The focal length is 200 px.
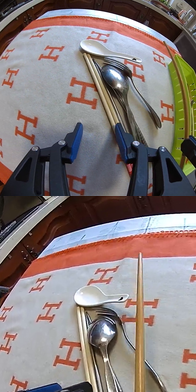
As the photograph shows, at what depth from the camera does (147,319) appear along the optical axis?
0.778ft

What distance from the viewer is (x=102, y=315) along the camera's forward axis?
0.278m

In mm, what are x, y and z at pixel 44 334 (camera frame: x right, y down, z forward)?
(-90, 63, 309)

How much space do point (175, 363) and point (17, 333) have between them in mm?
299

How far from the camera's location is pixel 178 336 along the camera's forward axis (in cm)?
20.2

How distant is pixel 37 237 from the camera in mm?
737

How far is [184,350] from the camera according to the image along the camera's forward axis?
0.185m

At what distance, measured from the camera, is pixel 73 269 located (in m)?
0.409

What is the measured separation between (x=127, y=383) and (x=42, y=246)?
0.699 meters

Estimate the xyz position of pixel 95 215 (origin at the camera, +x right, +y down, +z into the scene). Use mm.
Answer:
(-31, -416, 956)

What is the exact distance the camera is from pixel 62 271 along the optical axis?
429 millimetres

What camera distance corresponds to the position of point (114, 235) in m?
0.454

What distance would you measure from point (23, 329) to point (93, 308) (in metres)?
0.157

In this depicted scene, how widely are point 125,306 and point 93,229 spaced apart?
1.141 ft

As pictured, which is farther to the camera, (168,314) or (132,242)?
(132,242)

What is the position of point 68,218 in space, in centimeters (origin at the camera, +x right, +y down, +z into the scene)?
(-15.6, -37.8, 90.4)

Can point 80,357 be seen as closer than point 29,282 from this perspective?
Yes

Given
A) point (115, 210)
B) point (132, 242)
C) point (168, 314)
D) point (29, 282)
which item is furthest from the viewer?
point (115, 210)

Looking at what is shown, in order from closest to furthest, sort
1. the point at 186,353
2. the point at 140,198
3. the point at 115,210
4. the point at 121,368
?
the point at 186,353, the point at 121,368, the point at 140,198, the point at 115,210

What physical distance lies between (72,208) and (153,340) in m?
0.892

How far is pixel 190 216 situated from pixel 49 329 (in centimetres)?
38.7

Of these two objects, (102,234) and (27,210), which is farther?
(27,210)

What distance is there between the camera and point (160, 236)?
0.361 m
